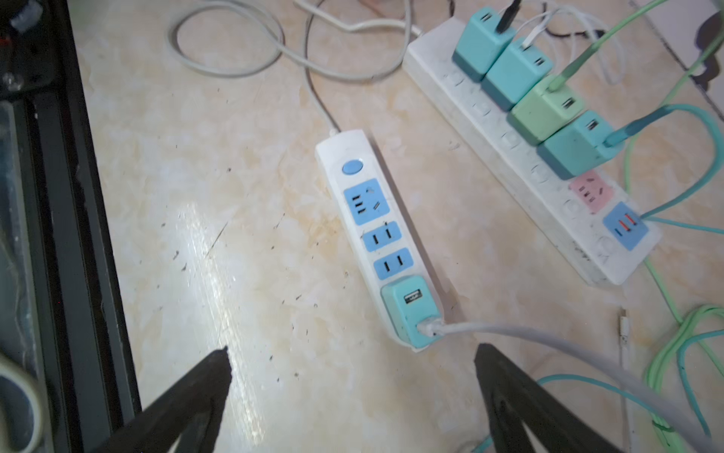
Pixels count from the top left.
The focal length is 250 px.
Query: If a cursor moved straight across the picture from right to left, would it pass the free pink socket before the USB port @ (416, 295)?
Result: yes
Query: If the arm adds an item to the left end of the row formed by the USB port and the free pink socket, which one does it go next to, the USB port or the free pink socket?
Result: the USB port
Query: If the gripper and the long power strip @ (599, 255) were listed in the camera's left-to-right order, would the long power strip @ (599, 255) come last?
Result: yes
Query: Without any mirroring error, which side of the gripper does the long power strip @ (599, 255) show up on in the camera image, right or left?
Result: right
